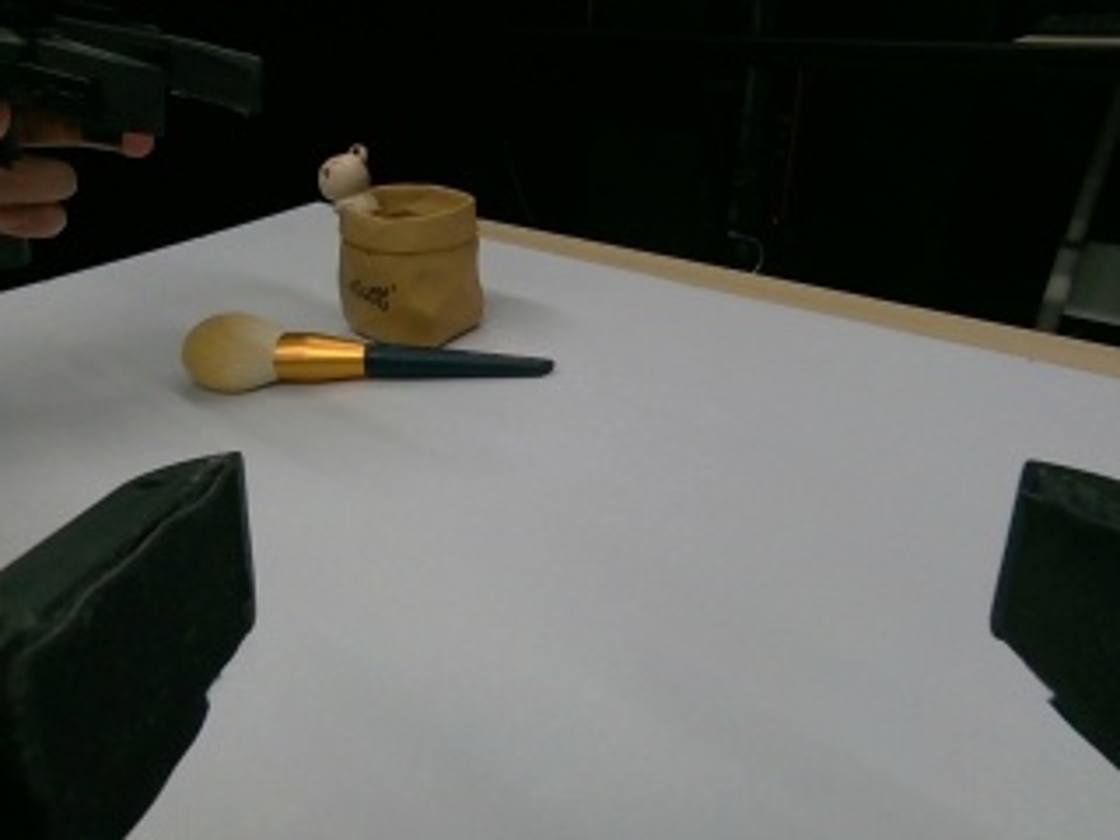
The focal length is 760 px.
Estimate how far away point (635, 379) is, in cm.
39.5
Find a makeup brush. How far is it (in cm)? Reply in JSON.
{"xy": [243, 355], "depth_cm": 38.7}
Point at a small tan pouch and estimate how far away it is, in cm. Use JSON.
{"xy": [407, 239], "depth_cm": 40.1}
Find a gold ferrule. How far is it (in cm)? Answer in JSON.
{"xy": [316, 358], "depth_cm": 39.7}
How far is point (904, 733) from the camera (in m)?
0.209
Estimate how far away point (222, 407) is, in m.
0.387
